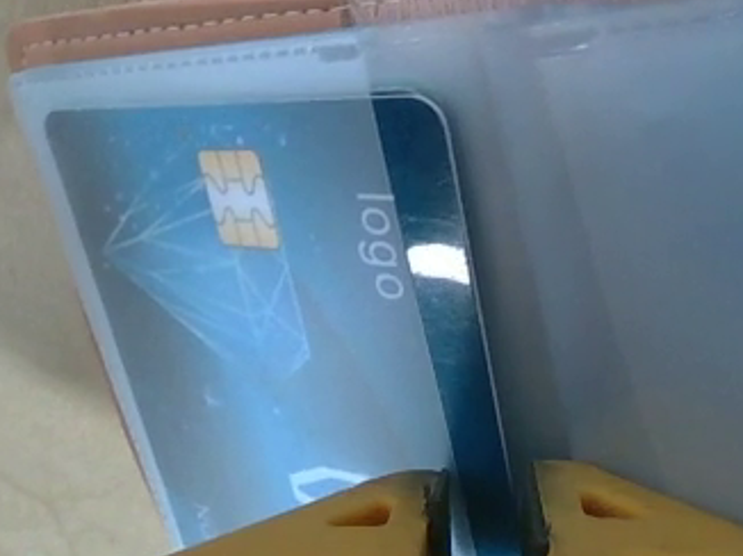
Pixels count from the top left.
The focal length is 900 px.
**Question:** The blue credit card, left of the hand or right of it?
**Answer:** left

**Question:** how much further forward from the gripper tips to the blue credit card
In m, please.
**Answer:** 0.016

